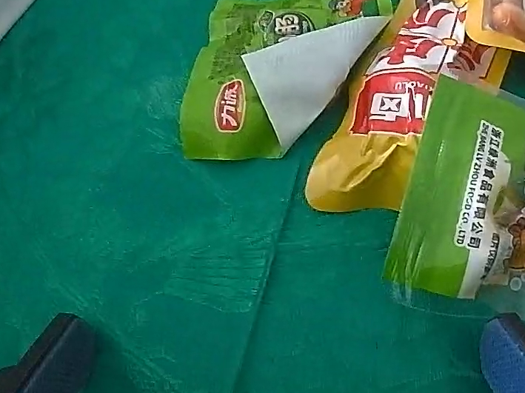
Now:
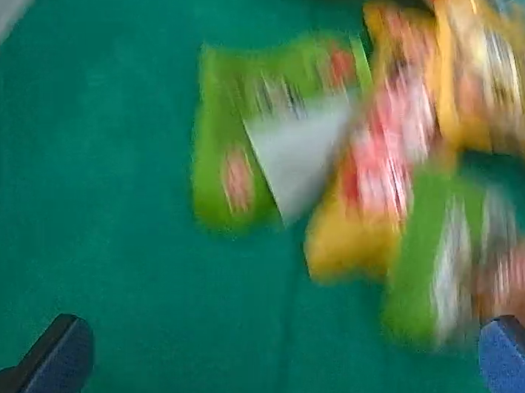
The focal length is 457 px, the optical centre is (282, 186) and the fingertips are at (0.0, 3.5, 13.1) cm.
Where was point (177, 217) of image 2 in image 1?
[169, 152]
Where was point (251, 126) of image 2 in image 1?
[248, 54]
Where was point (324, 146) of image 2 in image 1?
[332, 70]
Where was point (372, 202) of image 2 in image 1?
[385, 126]
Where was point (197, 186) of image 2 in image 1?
[185, 116]
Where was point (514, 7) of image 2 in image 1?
out of view
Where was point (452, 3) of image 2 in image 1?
out of view
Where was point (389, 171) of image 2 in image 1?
[408, 94]
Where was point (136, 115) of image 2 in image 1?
[144, 63]
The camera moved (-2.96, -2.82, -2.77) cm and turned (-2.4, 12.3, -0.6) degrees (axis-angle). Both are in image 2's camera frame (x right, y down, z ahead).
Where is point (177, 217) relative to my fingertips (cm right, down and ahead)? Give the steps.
Same point in image 1: (169, 152)
Lens distortion: small
Corrected for the turn = (169, 152) rotated by (2.4, -12.3, 0.6) degrees = (57, 127)
Disparity in x = 57 - 177 = -120 px
Pixels from centre = 57 - 282 = -225 px
Depth = (focal length * move right - pixels from centre * move ahead) / disparity = (457 * (-2.96) - (-225) * (-2.77)) / (-120) = (-1352.72 - 623.25) / (-120) = -1975.97 / (-120) = 16.5 cm
Right of the camera = (x - centre x) * depth / focal length = (177 - 282) * 16.5 / 457 = -3.8 cm
Down from the camera = (y - centre y) * depth / focal length = (217 - 186) * 16.5 / 457 = 1.1 cm
From the fingertips = (right, down, depth) - fingertips = (-3.8, 1.1, 16.5) - (0.0, 3.5, 13.1) = (-3.8, -2.4, 3.4) cm
Is that point where the fingertips would close? no
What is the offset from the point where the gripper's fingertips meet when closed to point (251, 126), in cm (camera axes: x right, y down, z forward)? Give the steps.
Same point in image 1: (248, 54)
Lens distortion: small
Corrected for the turn = (248, 54) rotated by (2.4, -12.3, 0.6) degrees = (147, 26)
Disparity in x = 147 - 251 = -104 px
Pixels from centre = 147 - 282 = -135 px
Depth = (focal length * move right - pixels from centre * move ahead) / disparity = (457 * (-2.96) - (-135) * (-2.77)) / (-104) = (-1352.72 - 373.95) / (-104) = -1726.67 / (-104) = 16.6 cm
Right of the camera = (x - centre x) * depth / focal length = (251 - 282) * 16.6 / 457 = -1.1 cm
Down from the camera = (y - centre y) * depth / focal length = (126 - 186) * 16.6 / 457 = -2.2 cm
From the fingertips = (right, down, depth) - fingertips = (-1.1, -2.2, 16.6) - (0.0, 3.5, 13.1) = (-1.1, -5.7, 3.5) cm
Is that point where the fingertips would close? no
